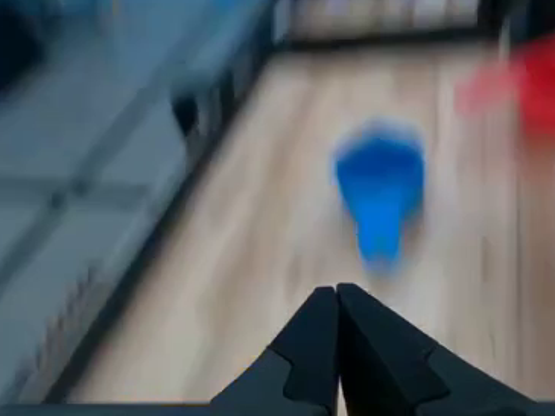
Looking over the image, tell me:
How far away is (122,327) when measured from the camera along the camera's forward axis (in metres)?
0.432

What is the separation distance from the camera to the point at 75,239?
76.18 inches

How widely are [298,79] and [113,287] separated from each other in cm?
37.6

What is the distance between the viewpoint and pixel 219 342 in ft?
1.298

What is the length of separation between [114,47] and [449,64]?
312.7 cm

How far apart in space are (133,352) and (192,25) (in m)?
3.149

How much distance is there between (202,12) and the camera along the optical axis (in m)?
3.351

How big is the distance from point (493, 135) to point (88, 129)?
2409 mm

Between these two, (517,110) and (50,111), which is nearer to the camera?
(517,110)

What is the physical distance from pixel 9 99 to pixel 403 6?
3072mm

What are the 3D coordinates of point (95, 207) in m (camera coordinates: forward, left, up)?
(2.053, 0.755, 0.002)

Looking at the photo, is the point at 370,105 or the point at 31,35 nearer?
the point at 370,105

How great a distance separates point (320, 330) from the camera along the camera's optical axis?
0.080m

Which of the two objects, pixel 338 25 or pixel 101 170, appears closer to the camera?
pixel 338 25

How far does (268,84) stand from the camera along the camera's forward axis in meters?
0.680

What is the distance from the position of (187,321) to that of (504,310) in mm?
251

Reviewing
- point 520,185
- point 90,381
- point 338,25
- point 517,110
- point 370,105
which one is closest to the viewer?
point 90,381

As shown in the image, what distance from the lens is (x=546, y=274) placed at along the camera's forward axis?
0.362 metres

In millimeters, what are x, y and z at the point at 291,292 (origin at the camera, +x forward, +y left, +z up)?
(413, -12, -71)

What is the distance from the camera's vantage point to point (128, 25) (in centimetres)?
355.6

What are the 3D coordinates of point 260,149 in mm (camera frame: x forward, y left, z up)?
(574, 19, 67)

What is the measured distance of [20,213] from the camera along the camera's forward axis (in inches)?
85.56

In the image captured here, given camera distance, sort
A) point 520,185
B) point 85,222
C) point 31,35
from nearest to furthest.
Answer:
1. point 520,185
2. point 85,222
3. point 31,35
